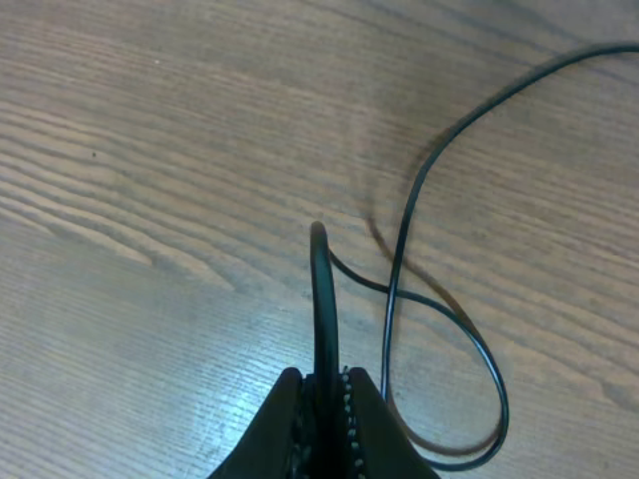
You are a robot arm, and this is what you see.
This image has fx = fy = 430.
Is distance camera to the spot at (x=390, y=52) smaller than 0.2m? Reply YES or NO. NO.
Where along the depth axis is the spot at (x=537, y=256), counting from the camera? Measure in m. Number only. 0.268
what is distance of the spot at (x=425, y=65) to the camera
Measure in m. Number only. 0.279
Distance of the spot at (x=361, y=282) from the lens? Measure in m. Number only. 0.279
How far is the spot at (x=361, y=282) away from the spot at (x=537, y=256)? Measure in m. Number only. 0.111
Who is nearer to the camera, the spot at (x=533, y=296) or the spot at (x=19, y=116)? spot at (x=533, y=296)
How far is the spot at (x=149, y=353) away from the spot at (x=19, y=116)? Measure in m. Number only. 0.194
